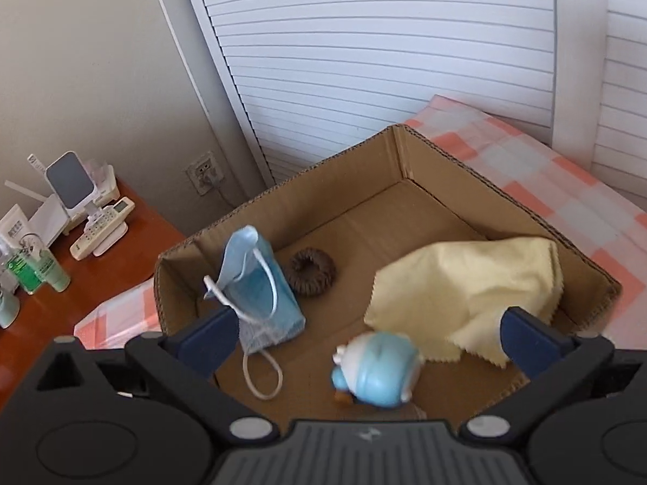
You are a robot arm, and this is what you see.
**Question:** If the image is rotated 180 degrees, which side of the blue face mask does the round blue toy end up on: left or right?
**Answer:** left

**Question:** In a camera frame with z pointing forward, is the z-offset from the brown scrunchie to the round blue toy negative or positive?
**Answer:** negative

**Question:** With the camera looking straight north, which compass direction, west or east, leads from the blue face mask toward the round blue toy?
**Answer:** east

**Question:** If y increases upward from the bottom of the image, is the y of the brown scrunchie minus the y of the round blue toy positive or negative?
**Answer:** positive

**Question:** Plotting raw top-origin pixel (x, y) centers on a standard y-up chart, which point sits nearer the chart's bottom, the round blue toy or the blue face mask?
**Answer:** the blue face mask

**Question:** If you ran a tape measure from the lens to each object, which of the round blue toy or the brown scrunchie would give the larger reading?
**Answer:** the brown scrunchie

